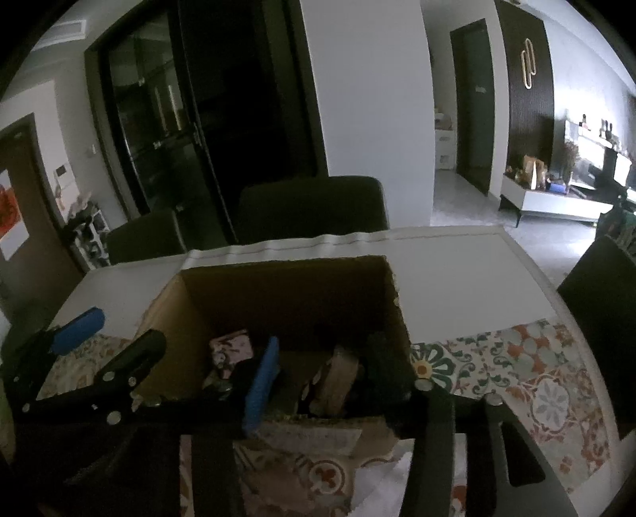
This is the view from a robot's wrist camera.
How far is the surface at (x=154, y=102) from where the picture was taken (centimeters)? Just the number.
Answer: 101.9
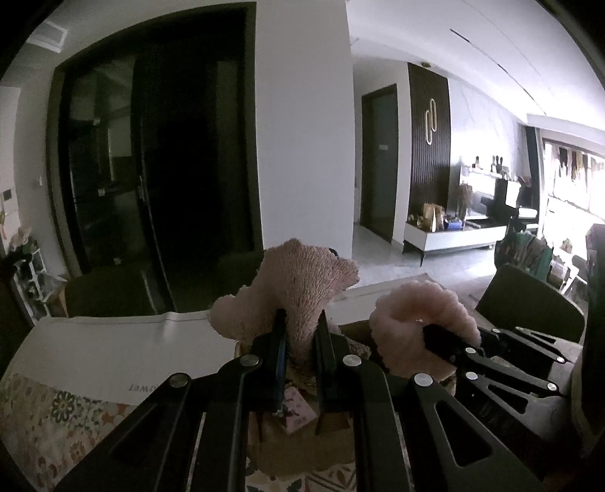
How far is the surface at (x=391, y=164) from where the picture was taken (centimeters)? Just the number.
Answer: 270.7
